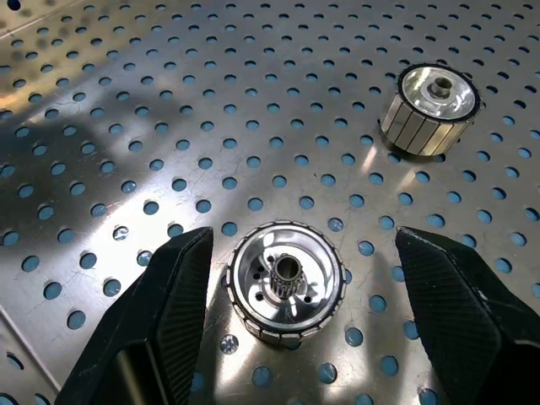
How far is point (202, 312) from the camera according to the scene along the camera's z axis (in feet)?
0.303

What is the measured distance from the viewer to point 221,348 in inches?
4.42

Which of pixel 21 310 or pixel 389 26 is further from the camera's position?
pixel 389 26

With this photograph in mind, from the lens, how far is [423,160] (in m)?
0.154

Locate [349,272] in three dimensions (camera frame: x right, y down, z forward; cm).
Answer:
(3.3, 2.7, 12.7)

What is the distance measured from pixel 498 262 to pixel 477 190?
3.4cm

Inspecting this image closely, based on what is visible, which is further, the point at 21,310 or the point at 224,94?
the point at 224,94

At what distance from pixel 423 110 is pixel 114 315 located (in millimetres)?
134

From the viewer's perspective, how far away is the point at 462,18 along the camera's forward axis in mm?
209

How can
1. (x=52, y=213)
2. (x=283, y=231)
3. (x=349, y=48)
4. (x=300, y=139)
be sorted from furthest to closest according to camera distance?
(x=349, y=48) > (x=300, y=139) > (x=52, y=213) > (x=283, y=231)

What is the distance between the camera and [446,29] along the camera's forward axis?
0.671 feet

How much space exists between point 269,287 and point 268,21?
166 mm

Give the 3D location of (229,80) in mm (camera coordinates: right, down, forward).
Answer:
(-18, -64, 176)

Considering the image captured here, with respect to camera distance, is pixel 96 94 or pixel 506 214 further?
pixel 96 94

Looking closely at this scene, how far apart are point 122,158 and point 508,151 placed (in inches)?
7.15

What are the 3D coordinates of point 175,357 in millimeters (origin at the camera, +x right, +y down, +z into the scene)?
(-18, 32, 68)

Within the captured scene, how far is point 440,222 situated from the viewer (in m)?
0.138

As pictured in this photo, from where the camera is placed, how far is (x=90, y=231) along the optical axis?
131mm

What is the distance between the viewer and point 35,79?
0.170m

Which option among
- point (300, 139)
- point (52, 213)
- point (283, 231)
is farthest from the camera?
point (300, 139)

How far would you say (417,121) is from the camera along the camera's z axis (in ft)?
0.453

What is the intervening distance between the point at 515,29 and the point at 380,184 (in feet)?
0.515

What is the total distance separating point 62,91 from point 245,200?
11.2cm
